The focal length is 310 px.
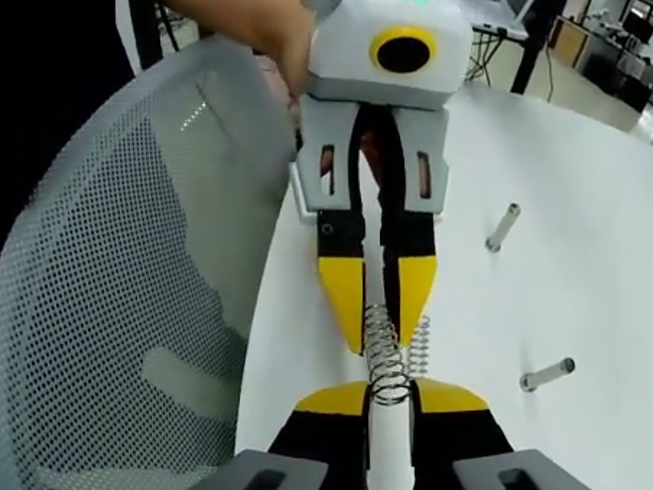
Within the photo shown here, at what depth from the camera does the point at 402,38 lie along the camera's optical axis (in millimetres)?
97

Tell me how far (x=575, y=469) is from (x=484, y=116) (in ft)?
1.660

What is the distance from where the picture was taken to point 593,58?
8.595 feet

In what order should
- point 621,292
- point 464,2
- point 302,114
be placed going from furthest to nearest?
point 464,2 → point 621,292 → point 302,114

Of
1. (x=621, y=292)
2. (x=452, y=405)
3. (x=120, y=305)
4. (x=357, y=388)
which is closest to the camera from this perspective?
(x=452, y=405)

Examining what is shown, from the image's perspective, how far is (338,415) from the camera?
83 millimetres

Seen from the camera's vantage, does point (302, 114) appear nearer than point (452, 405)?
No

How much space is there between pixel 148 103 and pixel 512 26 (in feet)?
1.686

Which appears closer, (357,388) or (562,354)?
(357,388)

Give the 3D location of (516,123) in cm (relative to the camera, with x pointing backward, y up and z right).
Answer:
(-42.2, 21.5, 31.7)

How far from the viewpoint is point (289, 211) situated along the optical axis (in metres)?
0.307

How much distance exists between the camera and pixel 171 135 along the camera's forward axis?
218 mm

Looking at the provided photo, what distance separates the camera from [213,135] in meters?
0.259

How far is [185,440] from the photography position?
0.606 ft

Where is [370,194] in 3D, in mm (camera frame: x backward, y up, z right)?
(-319, 54, 46)

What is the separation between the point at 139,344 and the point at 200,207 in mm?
122

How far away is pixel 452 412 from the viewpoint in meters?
0.077

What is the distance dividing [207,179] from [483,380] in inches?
11.21

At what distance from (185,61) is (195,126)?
6.4 centimetres

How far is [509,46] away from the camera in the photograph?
2.998m

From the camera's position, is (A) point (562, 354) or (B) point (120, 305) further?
(A) point (562, 354)

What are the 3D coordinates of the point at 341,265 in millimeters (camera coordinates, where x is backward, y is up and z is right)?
(-144, -9, 7)

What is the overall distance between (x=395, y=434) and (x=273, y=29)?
300mm
